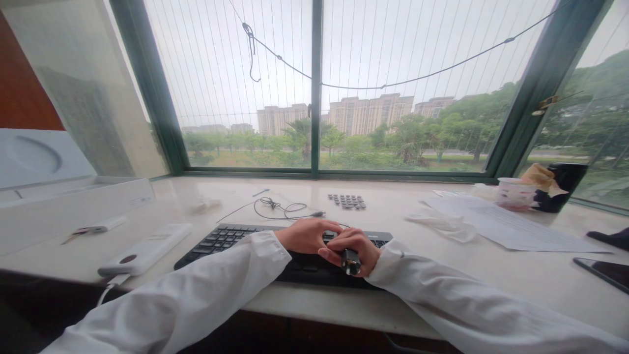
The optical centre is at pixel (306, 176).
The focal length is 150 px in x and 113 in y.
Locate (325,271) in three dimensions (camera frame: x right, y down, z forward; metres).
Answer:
(0.033, 0.215, 0.259)

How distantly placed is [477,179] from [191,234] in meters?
1.315

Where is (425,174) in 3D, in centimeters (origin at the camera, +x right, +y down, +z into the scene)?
(67.3, -1.2, 85.8)

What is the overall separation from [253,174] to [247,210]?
1.919 ft

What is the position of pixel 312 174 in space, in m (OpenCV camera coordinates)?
(0.040, -0.011, 0.904)

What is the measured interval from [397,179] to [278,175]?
706 millimetres

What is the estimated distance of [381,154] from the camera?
5.539 meters

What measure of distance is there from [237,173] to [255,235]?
884 millimetres

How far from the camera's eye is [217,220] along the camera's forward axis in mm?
457

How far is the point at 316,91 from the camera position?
2.363 feet

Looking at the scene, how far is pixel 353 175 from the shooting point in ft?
2.987

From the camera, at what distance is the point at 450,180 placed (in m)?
0.842

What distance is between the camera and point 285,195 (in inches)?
25.74

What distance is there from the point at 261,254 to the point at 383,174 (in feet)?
2.759

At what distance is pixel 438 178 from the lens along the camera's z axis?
852 mm

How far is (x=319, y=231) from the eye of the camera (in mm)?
303

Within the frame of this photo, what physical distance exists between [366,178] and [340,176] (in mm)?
152

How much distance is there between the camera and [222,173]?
1076 millimetres
